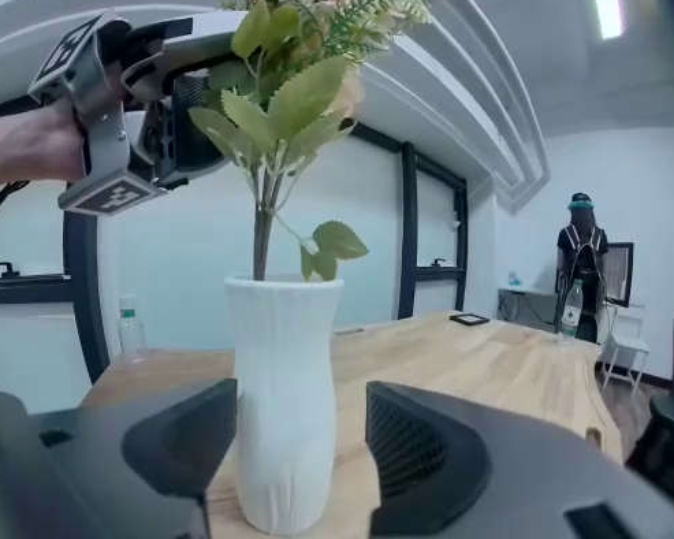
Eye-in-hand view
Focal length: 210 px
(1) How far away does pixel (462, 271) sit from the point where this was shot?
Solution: 189.8cm
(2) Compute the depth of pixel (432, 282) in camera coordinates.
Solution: 170.6cm
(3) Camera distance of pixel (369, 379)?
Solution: 41.3cm
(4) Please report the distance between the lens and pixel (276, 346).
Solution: 10.4cm
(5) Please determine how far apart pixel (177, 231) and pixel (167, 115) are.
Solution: 76.6cm
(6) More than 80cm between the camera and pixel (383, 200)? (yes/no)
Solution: Yes
